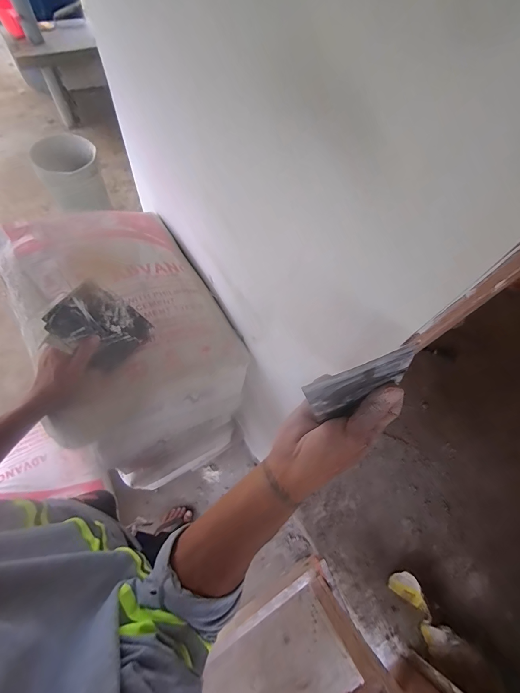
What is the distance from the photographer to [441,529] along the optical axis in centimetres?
131.5

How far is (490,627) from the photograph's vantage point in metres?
1.21

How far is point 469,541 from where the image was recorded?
1331 millimetres

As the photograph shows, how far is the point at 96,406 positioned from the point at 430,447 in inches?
56.30

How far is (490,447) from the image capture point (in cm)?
153.0

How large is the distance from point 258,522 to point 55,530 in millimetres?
247

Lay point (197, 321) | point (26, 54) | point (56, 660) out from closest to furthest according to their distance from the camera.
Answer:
1. point (56, 660)
2. point (197, 321)
3. point (26, 54)

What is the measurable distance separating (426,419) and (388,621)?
79.2cm

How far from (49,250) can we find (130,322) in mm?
258

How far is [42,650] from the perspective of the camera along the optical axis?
0.850 feet

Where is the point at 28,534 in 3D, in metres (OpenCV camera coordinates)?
(-0.237, 0.192, 0.342)

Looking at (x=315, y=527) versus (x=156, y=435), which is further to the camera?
(x=315, y=527)

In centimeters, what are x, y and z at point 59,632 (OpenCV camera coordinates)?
(-16.8, 23.9, 28.3)

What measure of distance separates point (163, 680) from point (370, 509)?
126.4cm

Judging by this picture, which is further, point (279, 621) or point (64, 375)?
point (279, 621)

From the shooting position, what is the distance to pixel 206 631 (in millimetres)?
321

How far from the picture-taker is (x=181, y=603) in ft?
1.06

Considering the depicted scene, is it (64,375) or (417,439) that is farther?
(417,439)

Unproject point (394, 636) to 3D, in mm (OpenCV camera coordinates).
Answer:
(484, 1033, 1166)

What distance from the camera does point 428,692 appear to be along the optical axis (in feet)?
3.10

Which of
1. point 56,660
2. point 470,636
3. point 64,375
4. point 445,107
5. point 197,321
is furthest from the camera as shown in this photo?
point 470,636

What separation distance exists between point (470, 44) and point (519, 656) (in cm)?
186.6

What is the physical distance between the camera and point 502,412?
1699mm
